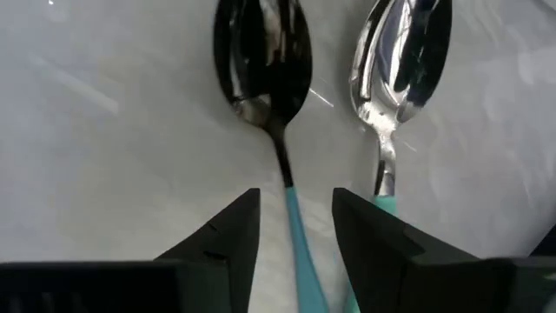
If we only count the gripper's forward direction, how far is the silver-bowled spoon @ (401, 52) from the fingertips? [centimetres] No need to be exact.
About 2 cm.
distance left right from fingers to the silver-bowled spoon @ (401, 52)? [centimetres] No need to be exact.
Right by 4 cm.
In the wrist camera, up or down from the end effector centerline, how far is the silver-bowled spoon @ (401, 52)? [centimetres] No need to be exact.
Up by 5 cm.
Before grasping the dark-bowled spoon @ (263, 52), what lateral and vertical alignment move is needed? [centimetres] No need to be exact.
Left by 2 cm, up by 5 cm.
